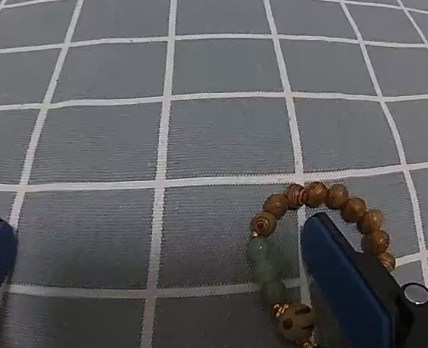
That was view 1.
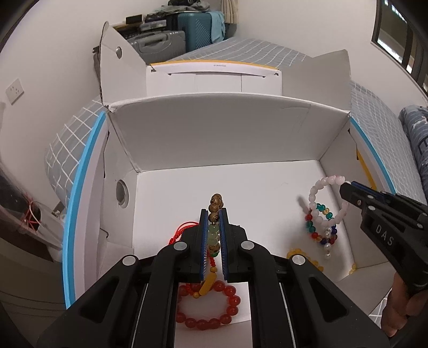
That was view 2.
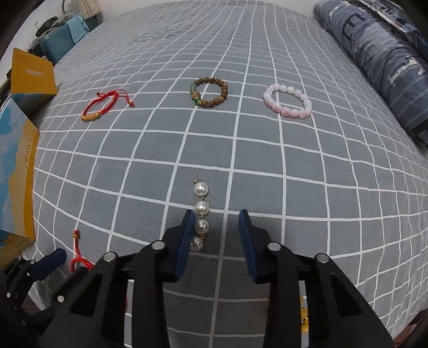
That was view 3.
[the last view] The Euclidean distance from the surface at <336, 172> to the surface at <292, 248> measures 0.098 metres.
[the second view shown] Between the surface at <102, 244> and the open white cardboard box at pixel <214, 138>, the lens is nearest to the surface at <102, 244>.
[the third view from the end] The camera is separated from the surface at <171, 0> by 0.172 metres.
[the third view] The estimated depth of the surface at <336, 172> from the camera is 0.149 metres.
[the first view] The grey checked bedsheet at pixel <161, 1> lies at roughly 0.171 metres from the camera.
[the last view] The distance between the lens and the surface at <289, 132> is 0.169 metres.
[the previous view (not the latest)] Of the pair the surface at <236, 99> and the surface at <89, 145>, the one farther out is the surface at <236, 99>.
